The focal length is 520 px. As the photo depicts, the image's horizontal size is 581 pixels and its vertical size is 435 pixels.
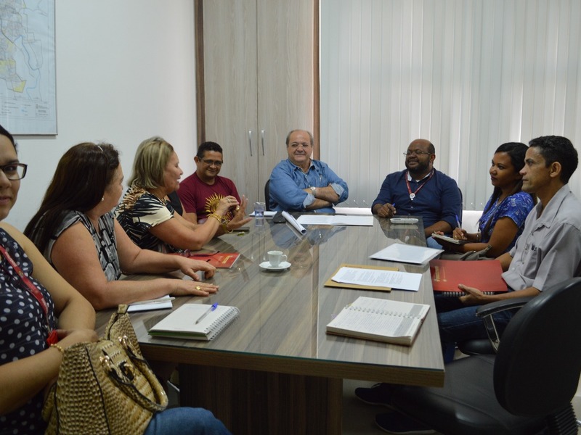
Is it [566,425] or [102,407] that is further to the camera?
[566,425]

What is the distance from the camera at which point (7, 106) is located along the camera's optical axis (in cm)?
263

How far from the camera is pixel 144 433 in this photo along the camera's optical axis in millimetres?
1195

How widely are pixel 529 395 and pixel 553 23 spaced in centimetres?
415

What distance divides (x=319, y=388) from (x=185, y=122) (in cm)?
364

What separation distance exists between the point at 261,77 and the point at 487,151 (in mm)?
2181

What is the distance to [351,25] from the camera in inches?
189

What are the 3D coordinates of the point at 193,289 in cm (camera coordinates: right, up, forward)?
(-33, -25, 180)

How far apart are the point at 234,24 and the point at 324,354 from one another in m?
4.22

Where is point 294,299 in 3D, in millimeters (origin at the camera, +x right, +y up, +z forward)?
(13, -274, 1750)

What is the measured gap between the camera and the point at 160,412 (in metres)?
1.26

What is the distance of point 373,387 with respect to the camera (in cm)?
260

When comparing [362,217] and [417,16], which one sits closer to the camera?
[362,217]

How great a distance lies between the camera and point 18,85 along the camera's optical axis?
2.70m

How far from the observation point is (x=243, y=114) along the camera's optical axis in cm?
495

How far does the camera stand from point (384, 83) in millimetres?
4824

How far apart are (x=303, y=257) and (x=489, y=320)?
864mm

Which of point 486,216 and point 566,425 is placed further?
point 486,216

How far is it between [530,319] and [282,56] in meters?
3.98

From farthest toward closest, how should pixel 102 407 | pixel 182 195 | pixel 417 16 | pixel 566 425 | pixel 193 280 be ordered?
pixel 417 16 → pixel 182 195 → pixel 193 280 → pixel 566 425 → pixel 102 407

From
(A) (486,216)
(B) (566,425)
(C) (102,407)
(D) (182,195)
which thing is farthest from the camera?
(D) (182,195)

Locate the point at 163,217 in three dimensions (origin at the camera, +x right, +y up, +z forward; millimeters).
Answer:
(-582, 2, 2381)

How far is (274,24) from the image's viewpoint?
480 centimetres
